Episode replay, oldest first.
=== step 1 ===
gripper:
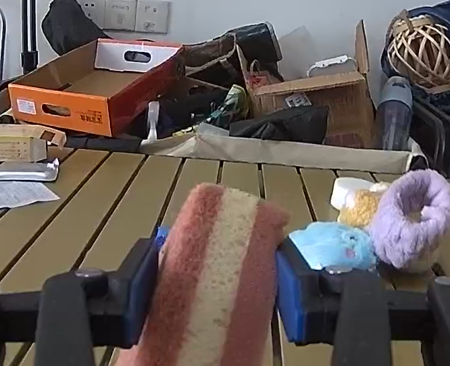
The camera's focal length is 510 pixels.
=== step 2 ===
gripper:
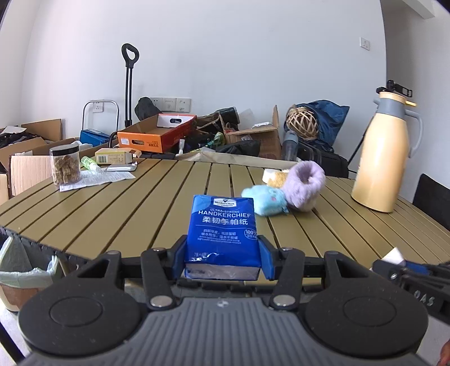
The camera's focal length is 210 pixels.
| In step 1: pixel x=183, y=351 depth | 12 centimetres |
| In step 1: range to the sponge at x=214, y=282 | 13 centimetres |
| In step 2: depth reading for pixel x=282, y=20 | 98 centimetres |
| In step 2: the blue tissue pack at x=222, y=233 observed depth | 14 centimetres |
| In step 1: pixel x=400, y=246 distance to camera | 43 centimetres |
